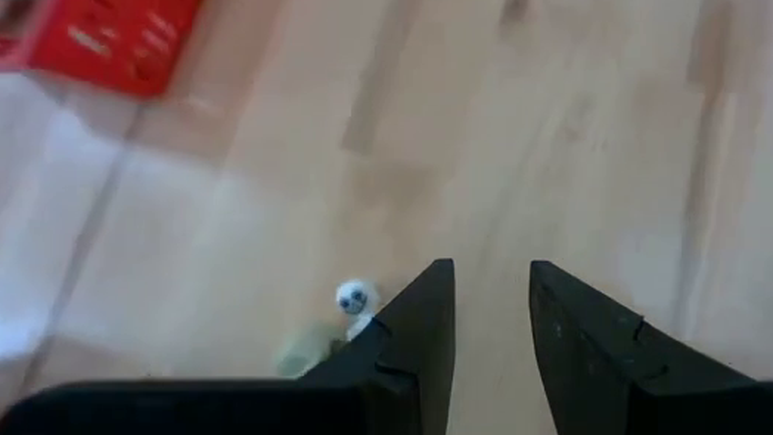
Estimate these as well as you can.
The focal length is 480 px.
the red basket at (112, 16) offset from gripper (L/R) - 12.4 cm to the left
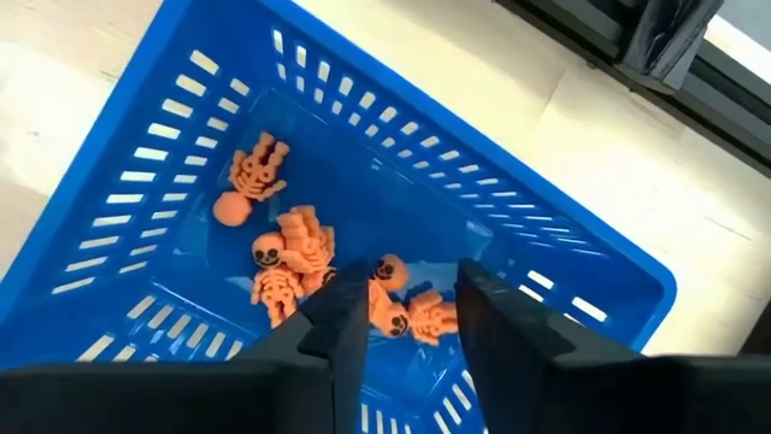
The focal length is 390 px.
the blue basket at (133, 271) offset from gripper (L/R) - 9.6 cm to the left
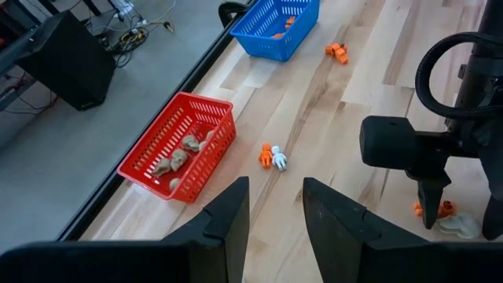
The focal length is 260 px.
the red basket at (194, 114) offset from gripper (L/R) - 10.9 cm to the left
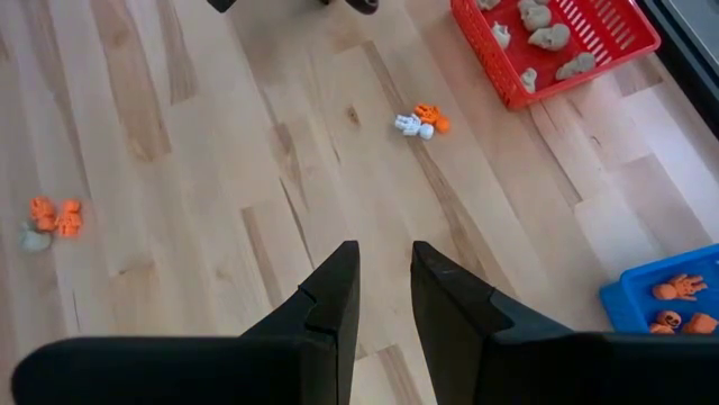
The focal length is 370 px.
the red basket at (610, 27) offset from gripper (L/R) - 19.9 cm to the right
